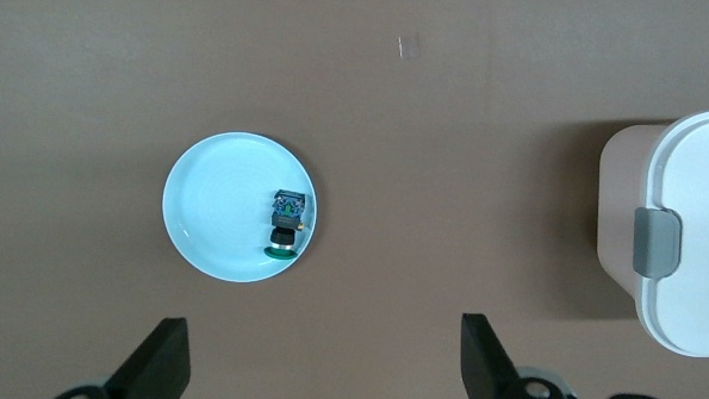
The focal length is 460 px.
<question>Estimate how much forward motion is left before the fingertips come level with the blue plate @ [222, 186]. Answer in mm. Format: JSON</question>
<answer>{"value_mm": 399}</answer>
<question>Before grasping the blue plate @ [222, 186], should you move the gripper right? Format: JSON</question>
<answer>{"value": false}</answer>
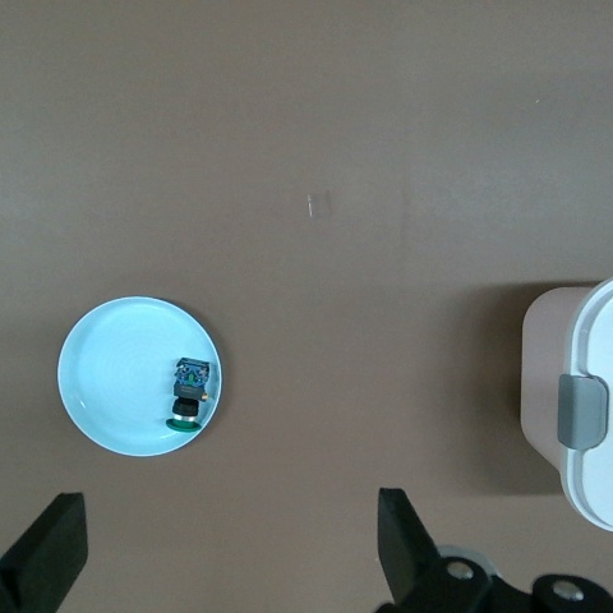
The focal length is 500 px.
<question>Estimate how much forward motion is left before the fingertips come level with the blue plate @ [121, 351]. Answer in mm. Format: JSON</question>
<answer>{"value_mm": 404}</answer>
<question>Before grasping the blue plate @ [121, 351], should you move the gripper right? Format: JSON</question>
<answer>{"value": false}</answer>
